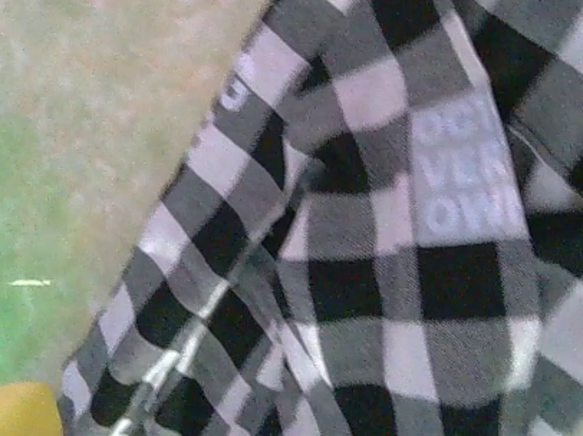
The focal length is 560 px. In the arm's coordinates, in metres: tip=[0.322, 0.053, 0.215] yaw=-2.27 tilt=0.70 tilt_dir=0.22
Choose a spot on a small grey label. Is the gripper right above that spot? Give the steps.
Small grey label: at (468, 204)
Where the gripper would land: (562, 253)
Gap right in the picture ≈ -0.039 m
Gap up in the picture ≈ 0.021 m
Picture right, in the arm's axes = (cos(yaw), sin(yaw)) = (cos(-2.27), sin(-2.27)) = (-0.644, -0.765)
Picture up, in the arm's axes = (-sin(yaw), cos(yaw)) = (0.765, -0.644)
Move = gap right × picture right + gap up × picture up = -0.039 × (-0.644, -0.765) + 0.021 × (0.765, -0.644) = (0.041, 0.016) m
New position = tip + move = (0.322, 0.053) + (0.041, 0.016) = (0.363, 0.069) m
Length of the move = √(0.041² + 0.016²) = 0.044 m
Lined up (within 0.02 m)? 0.044 ≥ 0.02, so no
